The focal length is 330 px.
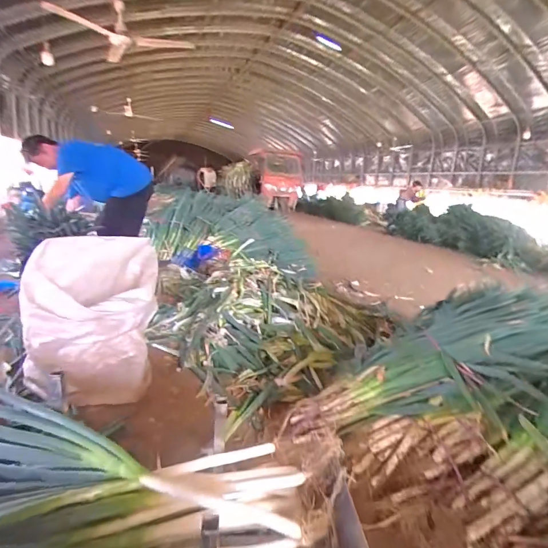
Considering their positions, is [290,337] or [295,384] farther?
[290,337]

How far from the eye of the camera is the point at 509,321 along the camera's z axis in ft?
3.386

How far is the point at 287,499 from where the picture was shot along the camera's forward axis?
0.738 meters

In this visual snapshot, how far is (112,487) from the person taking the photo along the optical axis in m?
0.622

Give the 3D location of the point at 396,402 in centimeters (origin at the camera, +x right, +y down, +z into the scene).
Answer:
(39.5, 41.6, 107.5)

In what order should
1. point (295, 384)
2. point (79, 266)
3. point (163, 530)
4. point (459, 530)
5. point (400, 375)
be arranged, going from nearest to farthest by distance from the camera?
point (163, 530), point (459, 530), point (400, 375), point (79, 266), point (295, 384)

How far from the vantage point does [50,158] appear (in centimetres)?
227.2

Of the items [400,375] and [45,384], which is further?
[45,384]

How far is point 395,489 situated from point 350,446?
0.160 meters

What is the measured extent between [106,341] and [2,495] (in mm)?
681

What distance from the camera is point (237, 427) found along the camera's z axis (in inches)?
49.50

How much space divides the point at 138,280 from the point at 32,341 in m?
0.429

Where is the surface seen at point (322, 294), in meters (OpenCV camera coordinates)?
(0.298, 0.129, 2.047)

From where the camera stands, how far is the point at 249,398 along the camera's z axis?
1383 millimetres

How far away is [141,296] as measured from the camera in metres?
1.216

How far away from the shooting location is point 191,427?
4.099ft

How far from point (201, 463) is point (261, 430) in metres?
0.559

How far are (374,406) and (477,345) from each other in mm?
371

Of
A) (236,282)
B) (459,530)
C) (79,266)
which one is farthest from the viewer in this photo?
(236,282)

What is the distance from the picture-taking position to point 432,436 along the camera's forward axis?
1.014m

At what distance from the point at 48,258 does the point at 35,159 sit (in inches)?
54.63

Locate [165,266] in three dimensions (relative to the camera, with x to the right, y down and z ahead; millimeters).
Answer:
(-750, -53, 2297)
